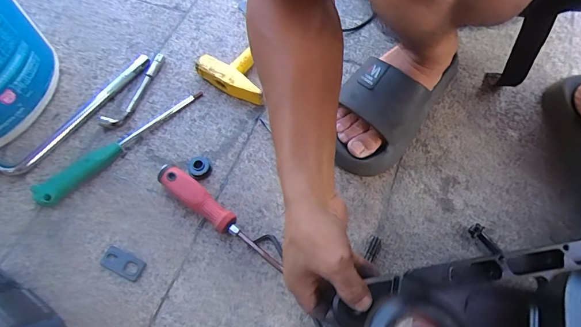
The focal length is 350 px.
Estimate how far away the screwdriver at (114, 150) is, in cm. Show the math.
Edges: (32, 195), (202, 95)
Physical size across the line of sight ~ 26.7 cm
Size in the image = sqrt((202 - 32)**2 + (195 - 95)**2) = 197 px
Distance from the camera = focal length * physical size / size in the image = 350 * 26.7 / 197 = 47.4 cm
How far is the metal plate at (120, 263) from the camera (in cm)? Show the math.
Edges: (104, 253), (141, 273)
Physical size across the line of sight ~ 4.9 cm
Size in the image = sqrt((141 - 104)**2 + (273 - 253)**2) = 42 px
Distance from the camera = focal length * physical size / size in the image = 350 * 4.9 / 42 = 40.8 cm
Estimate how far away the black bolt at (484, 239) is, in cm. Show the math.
Edges: (469, 227), (502, 256)
Physical size across the line of sight ~ 5.2 cm
Size in the image = sqrt((502 - 469)**2 + (256 - 227)**2) = 44 px
Distance from the camera = focal length * physical size / size in the image = 350 * 5.2 / 44 = 41.4 cm
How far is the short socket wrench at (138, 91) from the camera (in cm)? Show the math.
Edges: (165, 57), (102, 126)
Physical size across the line of sight ~ 13.8 cm
Size in the image = sqrt((165 - 102)**2 + (126 - 57)**2) = 93 px
Distance from the camera = focal length * physical size / size in the image = 350 * 13.8 / 93 = 51.9 cm
